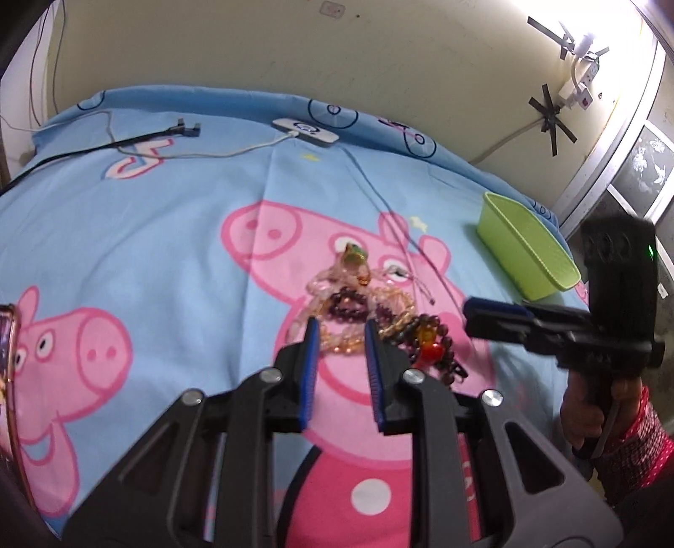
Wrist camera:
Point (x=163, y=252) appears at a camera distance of 15.0cm.
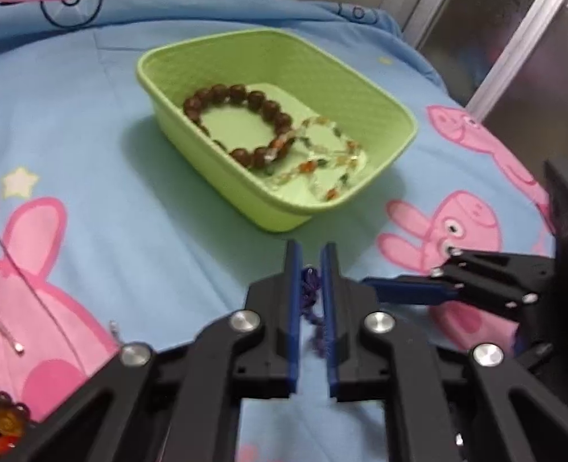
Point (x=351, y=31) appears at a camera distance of 45.6cm.
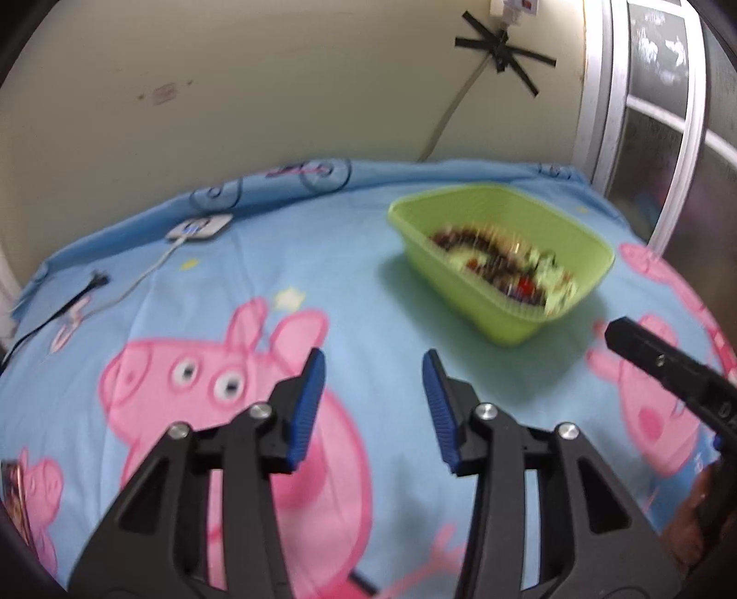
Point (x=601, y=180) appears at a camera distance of 44.9cm.
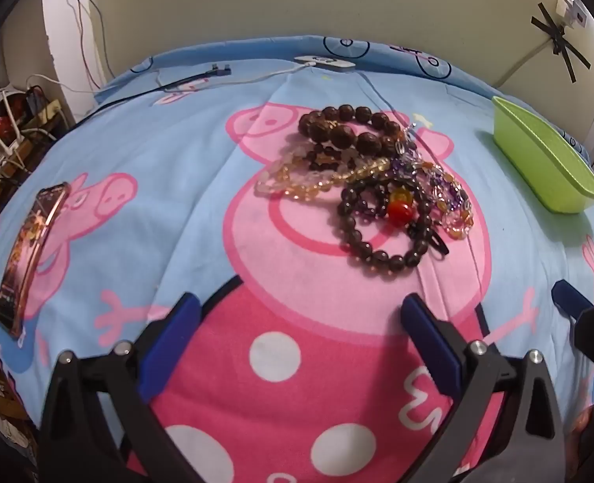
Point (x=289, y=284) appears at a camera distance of 11.8cm.
